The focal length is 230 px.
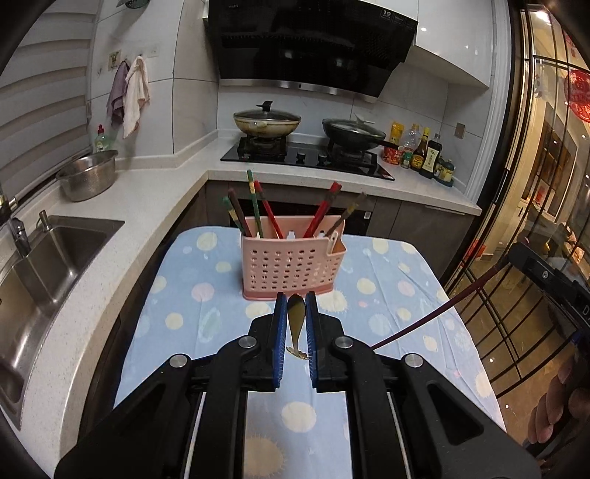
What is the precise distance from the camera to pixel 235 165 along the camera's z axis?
0.826 meters

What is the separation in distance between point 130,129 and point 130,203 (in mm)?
308

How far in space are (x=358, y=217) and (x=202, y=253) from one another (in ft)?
2.175

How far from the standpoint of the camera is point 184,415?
45mm

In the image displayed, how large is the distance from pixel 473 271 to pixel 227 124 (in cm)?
170.3

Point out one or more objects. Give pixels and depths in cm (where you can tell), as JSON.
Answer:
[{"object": "pink perforated utensil holder", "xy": [293, 265], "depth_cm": 37.7}, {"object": "metal bowl", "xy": [89, 179]}, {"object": "steel sink", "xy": [48, 258]}, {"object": "gold spoon", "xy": [296, 317]}, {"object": "glass door", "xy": [535, 221]}, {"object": "blue dotted tablecloth", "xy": [192, 295], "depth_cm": 39.2}]

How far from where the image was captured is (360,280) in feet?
1.612

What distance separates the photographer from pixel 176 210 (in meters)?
0.548

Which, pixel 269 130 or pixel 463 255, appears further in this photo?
pixel 463 255

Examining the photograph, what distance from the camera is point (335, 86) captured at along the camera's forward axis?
1.014 m

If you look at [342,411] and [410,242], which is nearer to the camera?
[342,411]

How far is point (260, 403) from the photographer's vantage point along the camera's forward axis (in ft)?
0.843

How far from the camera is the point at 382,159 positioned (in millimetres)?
1236

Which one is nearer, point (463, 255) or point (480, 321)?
point (463, 255)

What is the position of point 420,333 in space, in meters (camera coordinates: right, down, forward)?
(0.253, 0.191, 0.382)

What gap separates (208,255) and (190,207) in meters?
0.252

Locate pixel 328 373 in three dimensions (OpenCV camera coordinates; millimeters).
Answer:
(11, 44, 65)

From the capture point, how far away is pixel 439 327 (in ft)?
1.287
